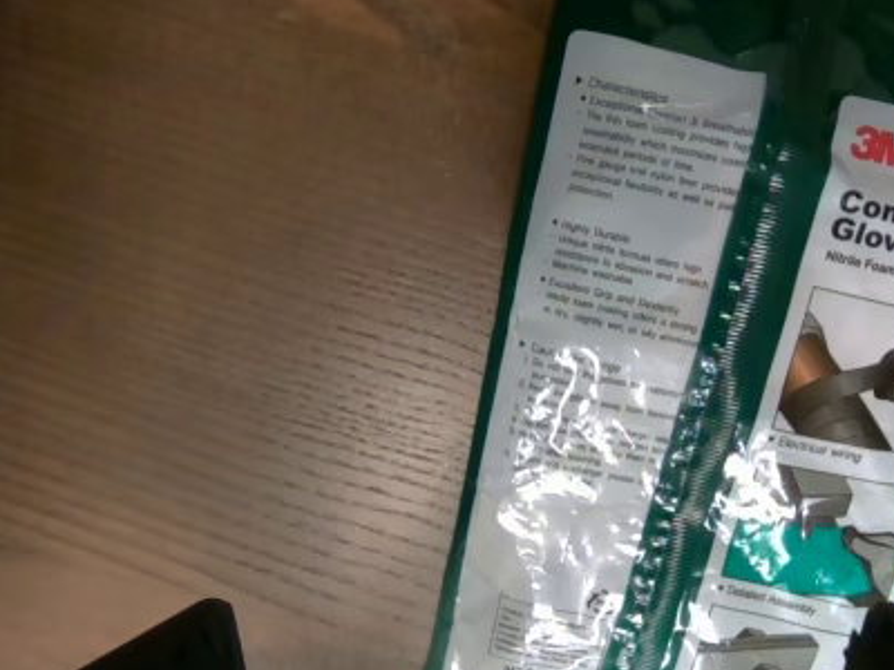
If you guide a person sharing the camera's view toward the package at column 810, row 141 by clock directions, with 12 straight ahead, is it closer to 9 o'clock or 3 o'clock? 3 o'clock
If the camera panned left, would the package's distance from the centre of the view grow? Yes
